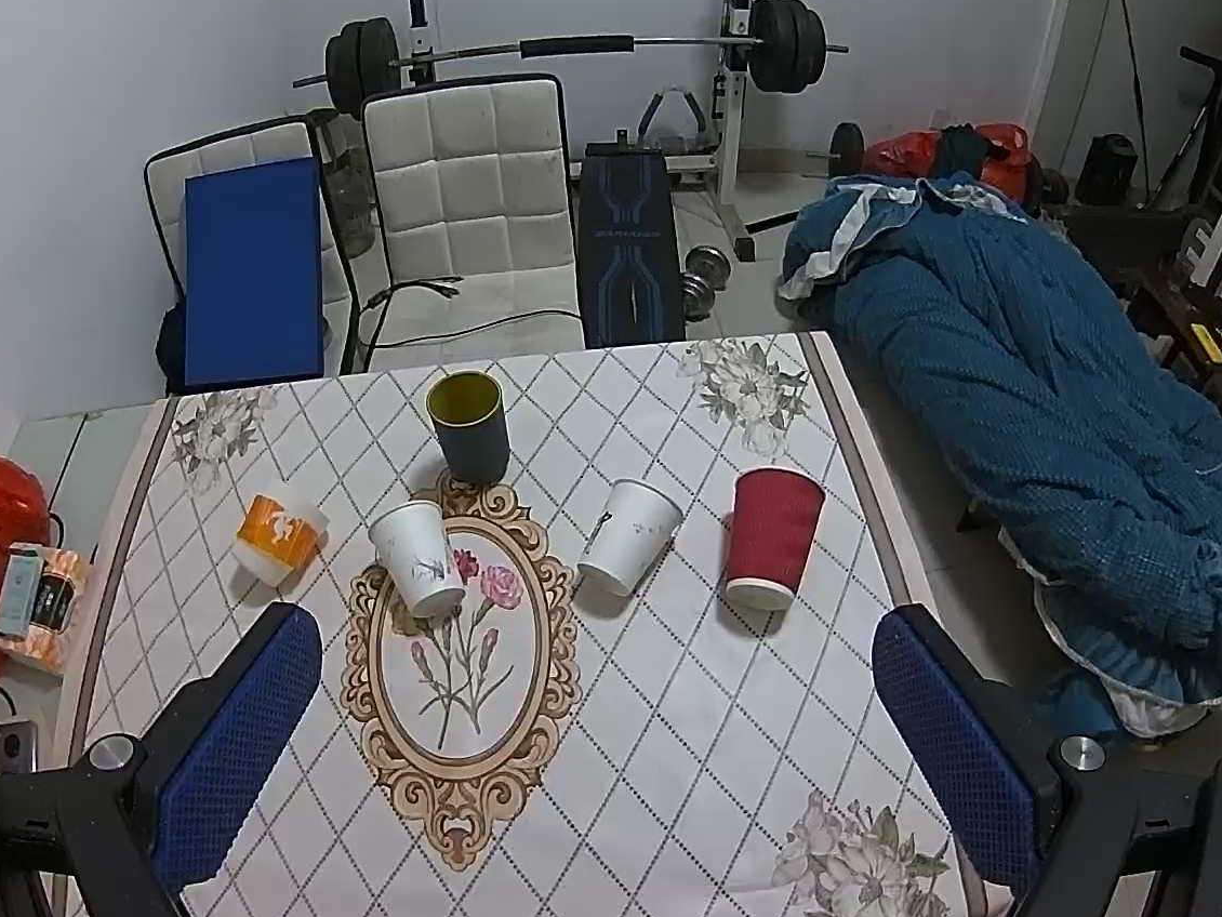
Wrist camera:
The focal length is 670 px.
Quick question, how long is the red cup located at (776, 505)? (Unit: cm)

12.8

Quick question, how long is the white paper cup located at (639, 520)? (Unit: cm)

9.8

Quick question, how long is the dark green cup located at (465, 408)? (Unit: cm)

11.8

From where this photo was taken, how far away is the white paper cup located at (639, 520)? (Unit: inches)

22.8

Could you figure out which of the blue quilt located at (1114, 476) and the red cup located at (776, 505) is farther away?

blue quilt

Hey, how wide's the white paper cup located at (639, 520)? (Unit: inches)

2.4

